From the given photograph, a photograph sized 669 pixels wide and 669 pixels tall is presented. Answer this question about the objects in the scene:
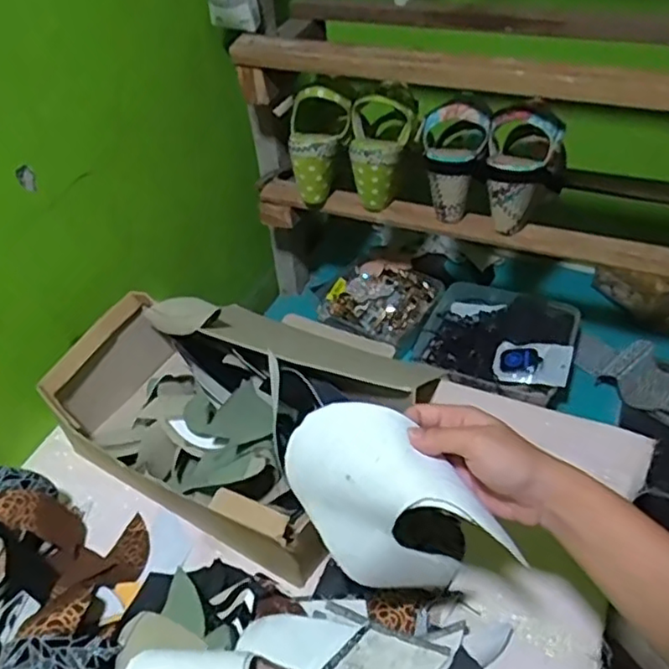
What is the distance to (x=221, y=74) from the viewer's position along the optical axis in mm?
867

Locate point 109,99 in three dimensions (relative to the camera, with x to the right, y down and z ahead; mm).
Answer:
(-254, -266, 727)

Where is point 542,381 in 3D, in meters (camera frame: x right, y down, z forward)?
(0.273, 0.061, 0.843)

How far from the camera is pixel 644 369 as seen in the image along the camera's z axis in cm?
91.0

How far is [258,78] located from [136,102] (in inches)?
5.90

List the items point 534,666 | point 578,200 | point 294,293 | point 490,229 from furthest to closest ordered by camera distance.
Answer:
point 294,293 → point 578,200 → point 490,229 → point 534,666

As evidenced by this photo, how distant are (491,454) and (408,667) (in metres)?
0.228

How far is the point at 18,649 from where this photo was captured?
52.7cm

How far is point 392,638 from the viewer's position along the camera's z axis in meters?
0.547

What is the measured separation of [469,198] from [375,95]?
0.168m

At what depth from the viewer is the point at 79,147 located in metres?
0.703

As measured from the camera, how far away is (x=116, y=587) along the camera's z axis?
1.945 ft

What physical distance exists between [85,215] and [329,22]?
1.487 ft

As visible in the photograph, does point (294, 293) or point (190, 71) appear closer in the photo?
point (190, 71)

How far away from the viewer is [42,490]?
24.52 inches

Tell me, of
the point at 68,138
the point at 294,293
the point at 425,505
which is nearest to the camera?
the point at 425,505

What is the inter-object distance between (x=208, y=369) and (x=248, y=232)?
357 mm

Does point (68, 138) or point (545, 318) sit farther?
point (545, 318)

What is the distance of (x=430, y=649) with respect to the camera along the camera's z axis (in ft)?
1.730

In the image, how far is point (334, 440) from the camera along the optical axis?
44.3cm

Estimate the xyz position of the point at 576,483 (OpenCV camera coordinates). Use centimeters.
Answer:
(15.4, 9.4, 40.8)

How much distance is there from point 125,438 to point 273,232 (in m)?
0.462

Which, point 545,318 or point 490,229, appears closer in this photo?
point 490,229
